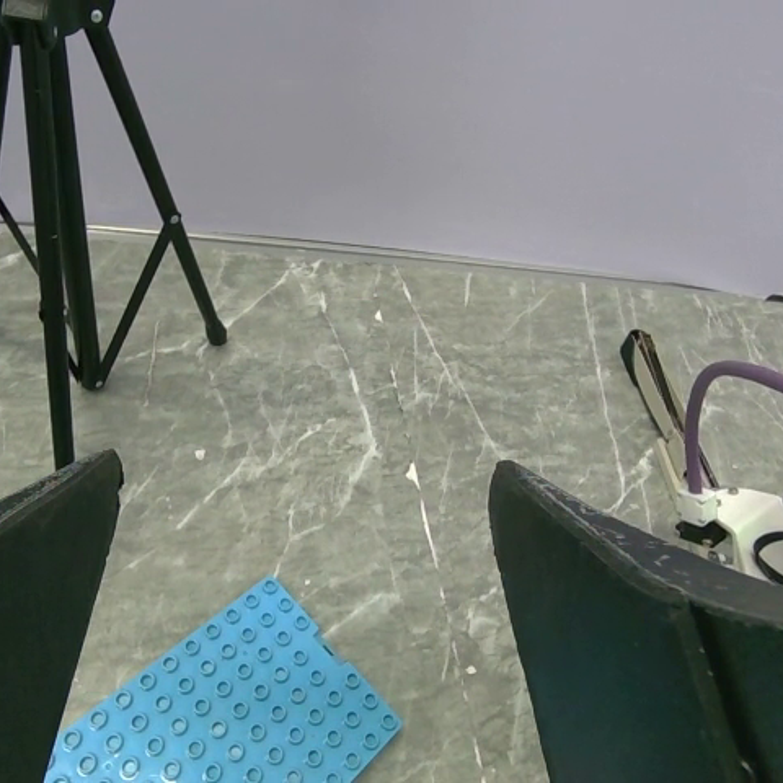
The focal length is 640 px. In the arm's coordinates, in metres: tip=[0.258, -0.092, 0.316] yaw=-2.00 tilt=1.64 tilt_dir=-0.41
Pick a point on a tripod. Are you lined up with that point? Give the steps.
Tripod: at (35, 25)
Going straight down, the gripper lands at: (208, 779)
Offset right in the picture ≈ -0.139 m
Offset up in the picture ≈ 0.241 m
Picture right, in the arm's axes = (cos(yaw), sin(yaw)) = (cos(-2.00), sin(-2.00)) = (-0.416, -0.909)
Picture up, in the arm's axes = (-sin(yaw), cos(yaw)) = (0.909, -0.416)
Move = offset right × picture right + offset up × picture up = -0.139 × (-0.416, -0.909) + 0.241 × (0.909, -0.416) = (0.277, 0.026) m
Goal = tip + move = (0.258, -0.092) + (0.277, 0.026) = (0.535, -0.066) m
Length of the move = √(0.277² + 0.026²) = 0.278 m
Lined up (within 0.02 m)? 0.278 ≥ 0.02, so no
